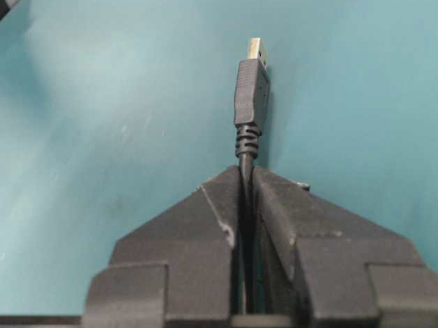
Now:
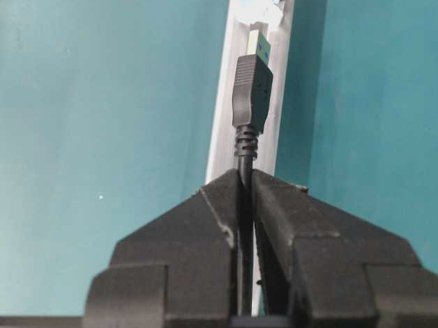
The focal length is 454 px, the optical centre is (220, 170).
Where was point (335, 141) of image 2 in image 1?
out of view
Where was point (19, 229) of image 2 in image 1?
out of view
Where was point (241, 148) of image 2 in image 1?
moved
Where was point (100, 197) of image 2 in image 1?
out of view
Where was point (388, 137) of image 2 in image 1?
out of view
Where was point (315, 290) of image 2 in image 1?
on the gripper
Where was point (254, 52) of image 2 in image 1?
moved
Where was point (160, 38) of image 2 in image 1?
out of view
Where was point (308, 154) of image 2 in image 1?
out of view
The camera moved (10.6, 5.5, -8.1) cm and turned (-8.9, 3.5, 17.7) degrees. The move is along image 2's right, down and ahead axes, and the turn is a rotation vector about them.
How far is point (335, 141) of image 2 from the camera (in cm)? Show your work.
Same point in image 1: out of view, so can't triangulate
Estimated depth ≈ 22.4 cm
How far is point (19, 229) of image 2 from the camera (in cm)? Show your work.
Same point in image 1: out of view, so can't triangulate
Estimated depth ≈ 21.0 cm
